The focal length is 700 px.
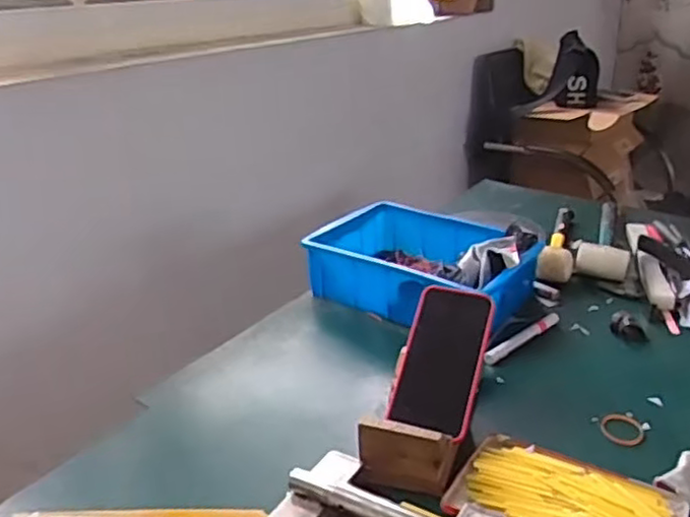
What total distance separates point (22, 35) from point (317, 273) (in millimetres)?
572

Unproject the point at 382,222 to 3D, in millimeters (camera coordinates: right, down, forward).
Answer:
(61, -55, 1082)

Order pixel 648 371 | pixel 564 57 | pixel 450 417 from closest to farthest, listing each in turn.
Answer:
pixel 450 417 < pixel 648 371 < pixel 564 57

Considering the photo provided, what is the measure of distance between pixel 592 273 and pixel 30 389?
0.910m

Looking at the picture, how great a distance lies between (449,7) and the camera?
1.800 meters

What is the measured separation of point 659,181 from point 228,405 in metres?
1.881

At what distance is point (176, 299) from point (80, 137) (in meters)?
0.345

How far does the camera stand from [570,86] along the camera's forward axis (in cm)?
187.2

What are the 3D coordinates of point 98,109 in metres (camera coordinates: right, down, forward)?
(-0.411, -0.252, 1.244)

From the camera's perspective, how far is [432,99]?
1890 mm

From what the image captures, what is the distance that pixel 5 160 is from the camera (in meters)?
1.150

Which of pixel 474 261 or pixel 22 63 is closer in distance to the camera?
pixel 474 261

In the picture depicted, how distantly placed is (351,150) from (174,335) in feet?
2.033

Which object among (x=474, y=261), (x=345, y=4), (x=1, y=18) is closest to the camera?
(x=474, y=261)

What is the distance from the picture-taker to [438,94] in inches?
74.92

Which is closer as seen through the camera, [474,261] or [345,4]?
[474,261]

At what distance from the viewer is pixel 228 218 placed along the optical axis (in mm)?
1472

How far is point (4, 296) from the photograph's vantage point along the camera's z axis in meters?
1.169

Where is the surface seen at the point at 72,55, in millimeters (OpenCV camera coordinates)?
(-425, -322, 1173)

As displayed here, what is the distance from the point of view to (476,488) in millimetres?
630

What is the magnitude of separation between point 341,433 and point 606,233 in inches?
24.21

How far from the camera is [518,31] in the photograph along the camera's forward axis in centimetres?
205.6

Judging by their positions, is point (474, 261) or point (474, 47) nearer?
point (474, 261)
